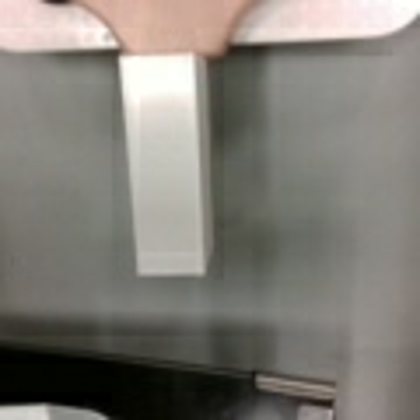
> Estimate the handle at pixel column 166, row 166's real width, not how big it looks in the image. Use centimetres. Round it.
2 cm.
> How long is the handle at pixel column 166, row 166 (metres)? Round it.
0.06 m.
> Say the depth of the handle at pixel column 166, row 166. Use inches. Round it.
6 in.
